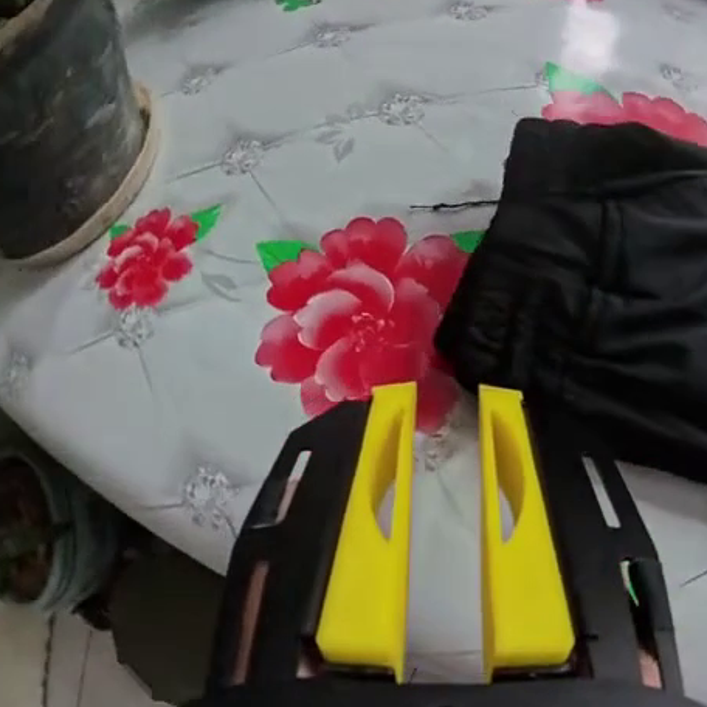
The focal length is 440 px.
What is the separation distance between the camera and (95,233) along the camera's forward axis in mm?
282

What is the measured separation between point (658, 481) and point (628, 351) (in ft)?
0.235

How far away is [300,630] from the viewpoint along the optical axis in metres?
0.062

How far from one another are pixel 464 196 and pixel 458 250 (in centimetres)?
3.7

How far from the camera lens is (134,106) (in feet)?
0.864

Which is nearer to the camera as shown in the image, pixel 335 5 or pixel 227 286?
pixel 227 286

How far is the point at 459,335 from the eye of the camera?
0.643ft

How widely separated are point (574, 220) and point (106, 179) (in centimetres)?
28.4

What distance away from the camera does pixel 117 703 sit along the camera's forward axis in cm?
96.4

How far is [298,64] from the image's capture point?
30.5 centimetres

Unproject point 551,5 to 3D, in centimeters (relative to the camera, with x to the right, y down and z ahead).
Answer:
(15.2, -31.3, 28.7)

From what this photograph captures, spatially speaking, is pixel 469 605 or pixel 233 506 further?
pixel 233 506

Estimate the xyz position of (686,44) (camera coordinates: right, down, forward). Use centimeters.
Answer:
(27.5, -29.1, 25.6)

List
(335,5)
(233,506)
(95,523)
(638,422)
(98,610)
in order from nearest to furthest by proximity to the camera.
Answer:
1. (638,422)
2. (233,506)
3. (335,5)
4. (95,523)
5. (98,610)

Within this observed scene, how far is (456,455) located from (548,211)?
0.129m

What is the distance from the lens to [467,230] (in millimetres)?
236

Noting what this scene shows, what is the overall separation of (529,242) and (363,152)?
130 millimetres

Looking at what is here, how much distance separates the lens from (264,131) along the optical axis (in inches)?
11.35

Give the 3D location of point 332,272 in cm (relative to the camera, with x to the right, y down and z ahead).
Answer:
(-1.2, -4.5, 24.3)

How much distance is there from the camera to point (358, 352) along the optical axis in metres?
0.224

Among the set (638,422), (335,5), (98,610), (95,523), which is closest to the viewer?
(638,422)

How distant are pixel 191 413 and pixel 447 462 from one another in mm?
138

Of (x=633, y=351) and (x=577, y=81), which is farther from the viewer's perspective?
(x=577, y=81)
